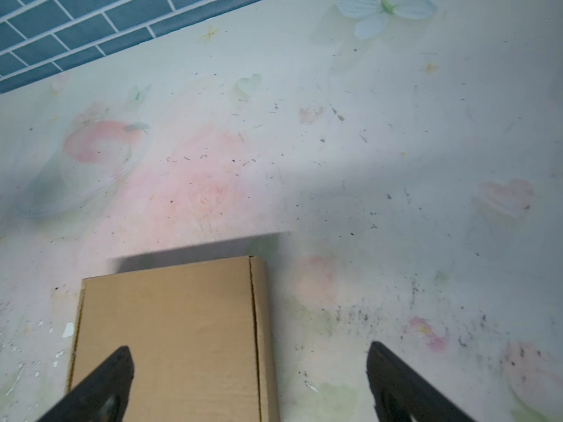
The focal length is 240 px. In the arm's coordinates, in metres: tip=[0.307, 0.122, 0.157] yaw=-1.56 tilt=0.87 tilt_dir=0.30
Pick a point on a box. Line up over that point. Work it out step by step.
Box: at (166, 328)
Where the gripper would land: (295, 333)
Gap right in the picture ≈ -0.109 m
Gap up in the picture ≈ 0.005 m
Picture right, in the arm's axes = (cos(yaw), sin(yaw)) = (cos(-1.56), sin(-1.56)) = (0.011, -1.000)
Picture up, in the arm's axes = (-sin(yaw), cos(yaw)) = (1.000, 0.011)
Move = gap right × picture right + gap up × picture up = -0.109 × (0.011, -1.000) + 0.005 × (1.000, 0.011) = (0.004, 0.109) m
New position = tip + move = (0.307, 0.122) + (0.004, 0.109) = (0.311, 0.231) m
Length of the move = √(0.004² + 0.109²) = 0.109 m
Lined up to begin with (within 0.02 m)? 0.109 ≥ 0.02, so no
